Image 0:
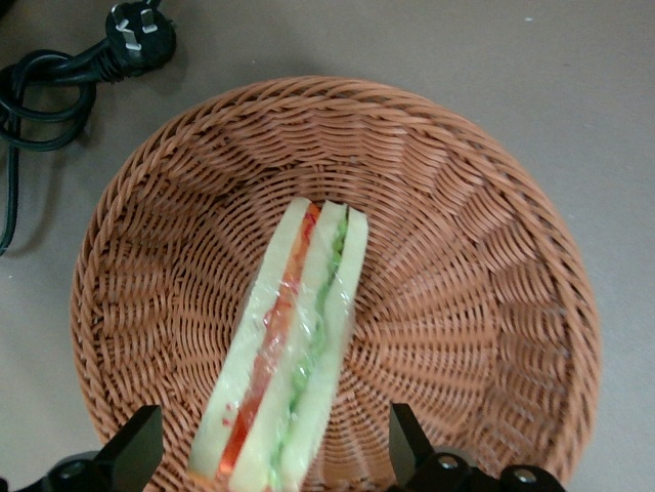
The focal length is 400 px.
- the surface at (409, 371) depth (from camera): 24 centimetres.
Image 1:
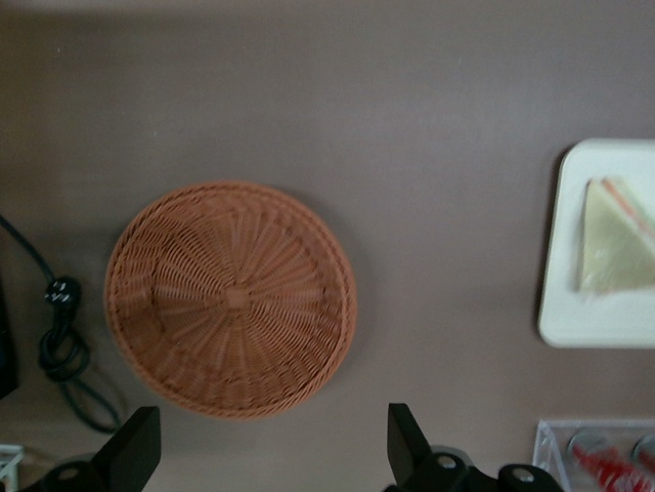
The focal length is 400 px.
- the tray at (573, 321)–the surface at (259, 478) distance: 49 centimetres.
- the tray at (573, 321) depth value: 53 centimetres.
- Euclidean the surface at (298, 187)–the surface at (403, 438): 39 centimetres.
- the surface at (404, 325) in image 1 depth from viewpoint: 53 centimetres.
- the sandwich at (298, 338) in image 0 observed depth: 18 centimetres.
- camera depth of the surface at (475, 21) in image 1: 45 centimetres.
